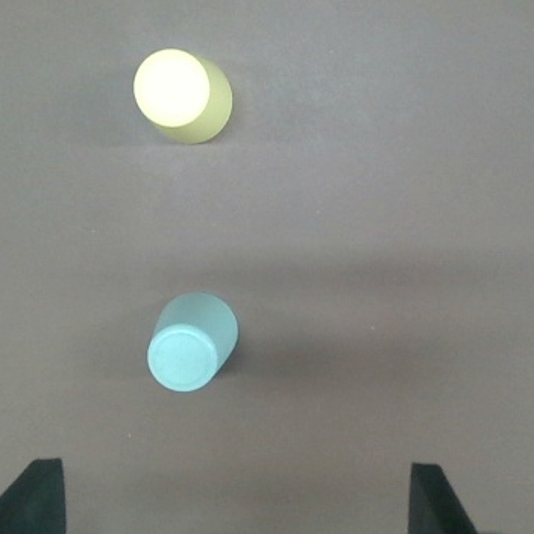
The yellow cup at x=184, y=96: lateral and vertical shift needed to align the TCP in inches? Tell me briefly.

Jog 2.3 inches to the left and 5.9 inches up.

What distance along the pointing axis separates the jaws from the yellow cup at x=184, y=96 in inches? Tell me briefly.

The yellow cup at x=184, y=96: 11.5 inches.

